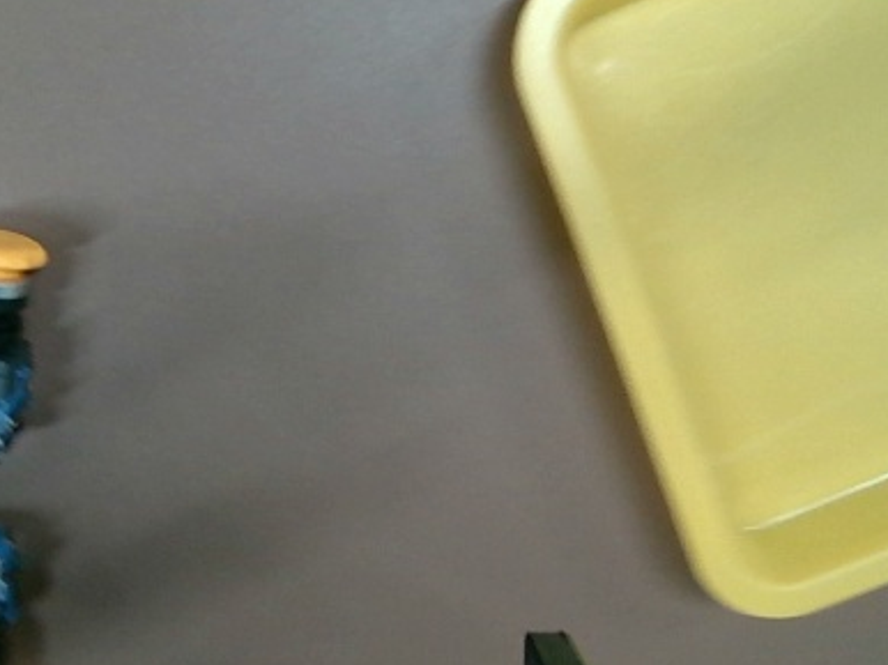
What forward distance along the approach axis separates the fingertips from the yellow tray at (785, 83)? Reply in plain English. The remaining forward travel before the fingers are even with the yellow tray at (785, 83) is 17.8cm.
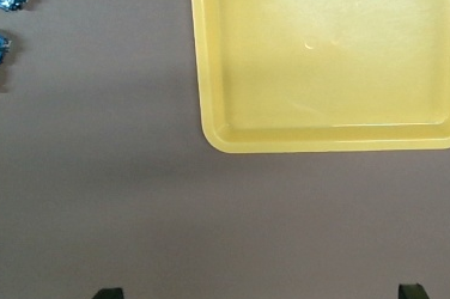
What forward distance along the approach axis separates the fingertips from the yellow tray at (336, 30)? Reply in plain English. The remaining forward travel before the fingers are even with the yellow tray at (336, 30) is 41.6cm.
